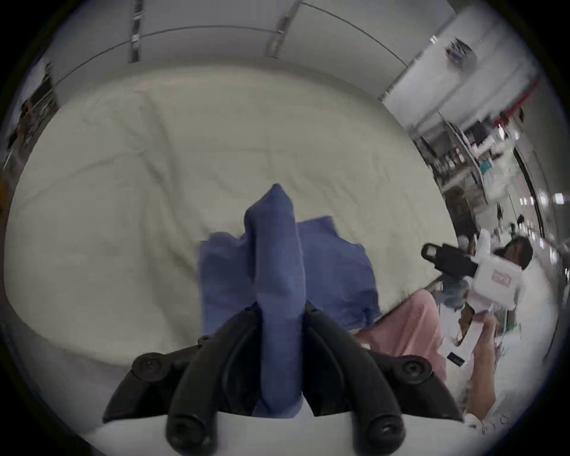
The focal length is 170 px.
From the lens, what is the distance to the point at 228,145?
0.950 ft

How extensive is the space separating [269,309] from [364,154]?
1.631ft

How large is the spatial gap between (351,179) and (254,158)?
0.744 ft

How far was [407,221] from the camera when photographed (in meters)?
0.40

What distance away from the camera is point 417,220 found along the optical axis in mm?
427

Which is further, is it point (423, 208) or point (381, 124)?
point (381, 124)

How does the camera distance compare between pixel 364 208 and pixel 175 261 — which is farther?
pixel 364 208

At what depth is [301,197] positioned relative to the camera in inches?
11.94

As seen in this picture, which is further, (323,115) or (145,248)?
(323,115)

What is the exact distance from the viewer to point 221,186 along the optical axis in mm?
259

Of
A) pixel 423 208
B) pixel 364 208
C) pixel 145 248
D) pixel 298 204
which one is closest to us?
pixel 145 248

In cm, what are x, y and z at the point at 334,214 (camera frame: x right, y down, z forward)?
(9.5, -2.7, 31.6)

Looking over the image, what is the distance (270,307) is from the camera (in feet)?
0.30

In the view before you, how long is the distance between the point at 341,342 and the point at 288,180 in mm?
285

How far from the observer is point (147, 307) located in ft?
0.55

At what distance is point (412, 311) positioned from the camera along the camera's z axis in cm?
29.3

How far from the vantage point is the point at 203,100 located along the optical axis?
313mm

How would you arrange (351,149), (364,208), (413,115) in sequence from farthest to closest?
(413,115) → (351,149) → (364,208)

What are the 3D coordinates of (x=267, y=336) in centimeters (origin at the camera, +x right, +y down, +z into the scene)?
(-1.0, 6.1, 8.2)

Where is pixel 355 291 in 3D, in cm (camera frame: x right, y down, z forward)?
(12.5, 11.1, 26.8)

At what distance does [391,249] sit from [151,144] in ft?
1.85

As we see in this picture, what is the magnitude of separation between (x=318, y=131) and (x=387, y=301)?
0.45 metres

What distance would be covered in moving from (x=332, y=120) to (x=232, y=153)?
354 mm
